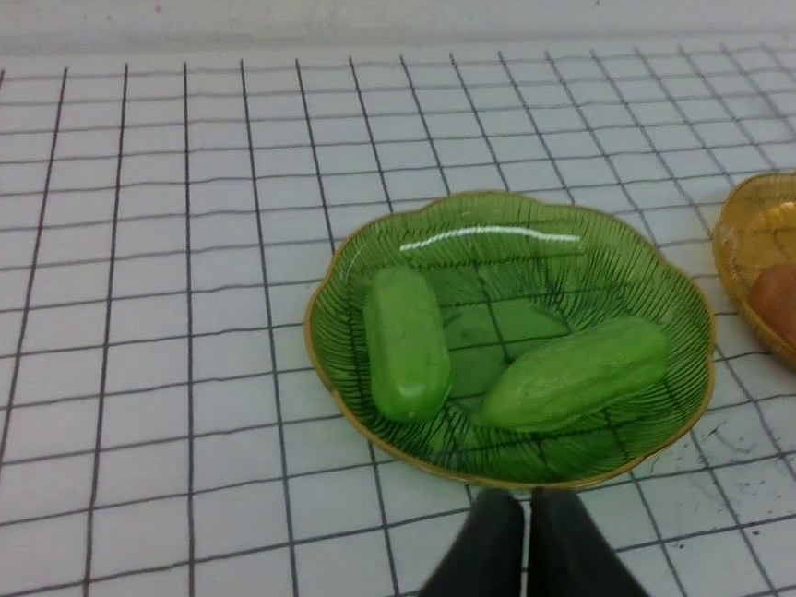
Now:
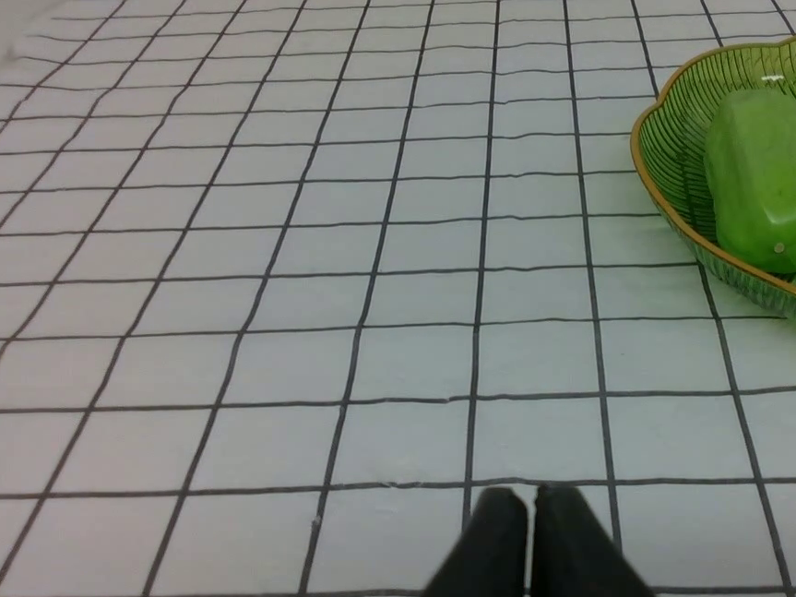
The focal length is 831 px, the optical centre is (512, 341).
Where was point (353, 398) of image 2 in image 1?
[93, 576]
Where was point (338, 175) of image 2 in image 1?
[53, 345]
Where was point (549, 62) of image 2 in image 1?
[237, 201]
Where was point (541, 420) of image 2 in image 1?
[246, 573]
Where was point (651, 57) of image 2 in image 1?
[326, 195]
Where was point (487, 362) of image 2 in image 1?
[201, 529]
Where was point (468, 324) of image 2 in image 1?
[183, 494]
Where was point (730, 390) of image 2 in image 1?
[381, 525]
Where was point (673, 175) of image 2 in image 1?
[341, 336]
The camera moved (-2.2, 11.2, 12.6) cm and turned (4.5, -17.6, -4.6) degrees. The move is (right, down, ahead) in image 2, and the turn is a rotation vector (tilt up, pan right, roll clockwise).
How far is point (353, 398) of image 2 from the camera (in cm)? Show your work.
In image 1: (93, 576)
Lens distortion: small
Without the rotation = (93, 576) rotated by (-4.5, 17.6, 4.6) degrees = (354, 599)
Parallax in y = 599 - 398 = 201 px
Pixels from centre = 599 - 341 = 258 px
Depth = (focal length * move down - pixels from centre * move ahead) / parallax = (831 * 11.2 - 258 * 12.6) / 201 = (9307.2 - 3250.8) / 201 = 6056.4 / 201 = 30.1 cm
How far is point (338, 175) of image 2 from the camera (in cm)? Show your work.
In image 1: (53, 345)
Lens distortion: small
Without the rotation = (53, 345) rotated by (-4.5, 17.6, 4.6) degrees = (344, 384)
Parallax in y = 384 - 175 = 209 px
Pixels from centre = 384 - 341 = 43 px
Depth = (focal length * move down - pixels from centre * move ahead) / parallax = (831 * 11.2 - 43 * 12.6) / 209 = (9307.2 - 541.8) / 209 = 8765.4 / 209 = 41.9 cm
